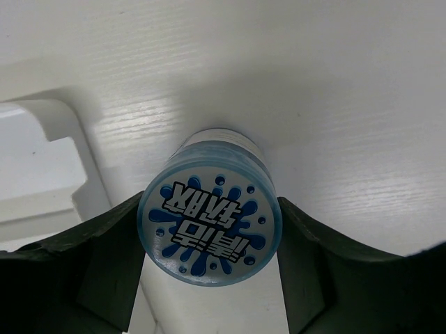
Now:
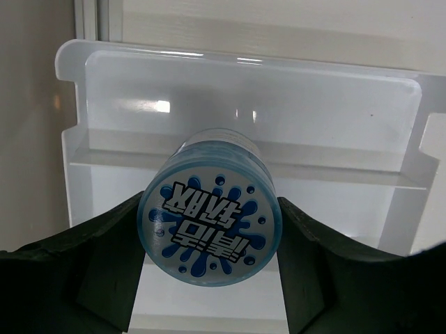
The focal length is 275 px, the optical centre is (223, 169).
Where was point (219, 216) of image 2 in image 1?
moved
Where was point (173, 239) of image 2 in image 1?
moved
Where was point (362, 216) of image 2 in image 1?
hidden
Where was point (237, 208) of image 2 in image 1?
moved
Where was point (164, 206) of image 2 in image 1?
moved
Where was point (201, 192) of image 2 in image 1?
moved
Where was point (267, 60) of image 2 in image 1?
out of view
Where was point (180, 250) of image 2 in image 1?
moved
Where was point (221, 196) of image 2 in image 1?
moved
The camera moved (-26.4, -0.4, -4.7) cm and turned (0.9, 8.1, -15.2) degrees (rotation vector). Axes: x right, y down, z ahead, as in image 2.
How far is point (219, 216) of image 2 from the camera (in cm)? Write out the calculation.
Match in image 1: it moved, so can't triangulate
Depth ≈ 11.5 cm
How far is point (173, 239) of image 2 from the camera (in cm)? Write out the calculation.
Match in image 1: it moved, so can't triangulate
Depth ≈ 12.0 cm
